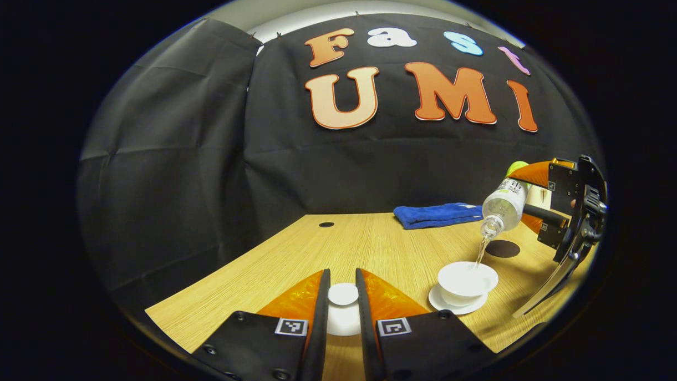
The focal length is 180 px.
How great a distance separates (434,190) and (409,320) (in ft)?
2.212

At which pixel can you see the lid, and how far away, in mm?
(343, 294), 101 mm

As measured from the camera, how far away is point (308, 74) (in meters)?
0.635

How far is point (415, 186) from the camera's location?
25.52 inches

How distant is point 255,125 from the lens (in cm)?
69.8

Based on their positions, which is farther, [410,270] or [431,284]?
[410,270]

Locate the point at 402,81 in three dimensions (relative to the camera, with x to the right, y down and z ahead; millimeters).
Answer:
(254, -503, 551)

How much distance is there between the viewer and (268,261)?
364 millimetres

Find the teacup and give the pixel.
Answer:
(466, 279)

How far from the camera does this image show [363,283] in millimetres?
114

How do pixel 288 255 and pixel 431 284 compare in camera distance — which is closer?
pixel 431 284

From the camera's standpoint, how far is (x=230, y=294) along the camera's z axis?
22.1 centimetres

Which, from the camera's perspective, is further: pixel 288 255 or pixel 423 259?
pixel 288 255

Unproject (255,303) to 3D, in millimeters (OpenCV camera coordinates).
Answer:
(-135, 205, 207)

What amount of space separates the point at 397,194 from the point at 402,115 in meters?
0.354

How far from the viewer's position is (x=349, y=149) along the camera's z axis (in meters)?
0.671

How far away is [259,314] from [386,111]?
71.9 centimetres

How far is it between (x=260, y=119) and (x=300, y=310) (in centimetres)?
83.0

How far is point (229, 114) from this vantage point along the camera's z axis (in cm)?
58.4

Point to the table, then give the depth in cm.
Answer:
(373, 243), 44.7 cm
